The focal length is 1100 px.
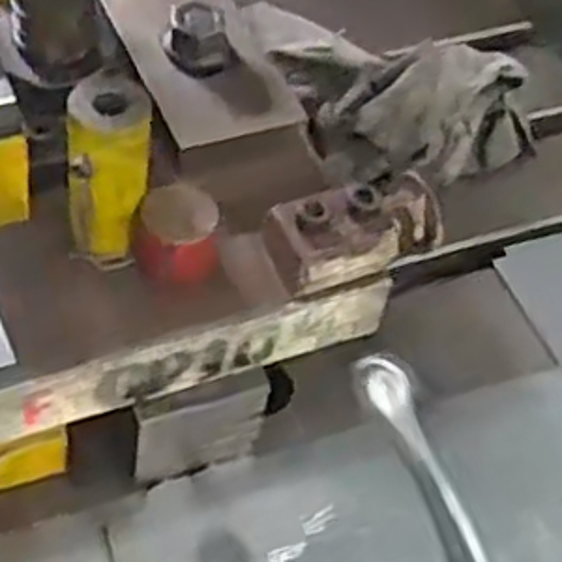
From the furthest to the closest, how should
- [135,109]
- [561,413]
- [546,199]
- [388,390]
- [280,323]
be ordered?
1. [546,199]
2. [561,413]
3. [280,323]
4. [135,109]
5. [388,390]

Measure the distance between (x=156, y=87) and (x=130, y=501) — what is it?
0.238m

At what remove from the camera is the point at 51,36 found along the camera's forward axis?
580 mm

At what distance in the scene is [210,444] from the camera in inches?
25.10

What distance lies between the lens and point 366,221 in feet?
1.873

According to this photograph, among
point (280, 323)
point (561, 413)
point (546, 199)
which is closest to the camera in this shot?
point (280, 323)

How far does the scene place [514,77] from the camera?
78.5 centimetres

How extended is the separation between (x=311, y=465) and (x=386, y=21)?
1.496 ft

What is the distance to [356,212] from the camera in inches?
22.31

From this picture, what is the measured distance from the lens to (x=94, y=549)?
0.613m

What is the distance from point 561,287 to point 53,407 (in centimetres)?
35.1

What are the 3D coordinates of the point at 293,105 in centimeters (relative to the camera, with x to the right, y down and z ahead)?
(0.7, -10.3, 63.9)

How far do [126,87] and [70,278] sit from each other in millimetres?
110

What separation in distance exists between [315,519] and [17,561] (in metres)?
0.168

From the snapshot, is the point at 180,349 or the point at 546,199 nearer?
the point at 180,349

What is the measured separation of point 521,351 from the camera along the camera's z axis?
76.4cm

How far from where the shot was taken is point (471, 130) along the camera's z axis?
2.637 ft

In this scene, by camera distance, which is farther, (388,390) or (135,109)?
(135,109)

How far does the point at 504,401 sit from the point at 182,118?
0.262 meters

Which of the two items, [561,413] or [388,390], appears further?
[561,413]

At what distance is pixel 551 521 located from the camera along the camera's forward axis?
66.5cm

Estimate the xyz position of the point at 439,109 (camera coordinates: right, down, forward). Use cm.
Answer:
(11.2, -12.2, 77.9)

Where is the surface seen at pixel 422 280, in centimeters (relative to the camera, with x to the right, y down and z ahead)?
(10.3, -0.1, 81.2)
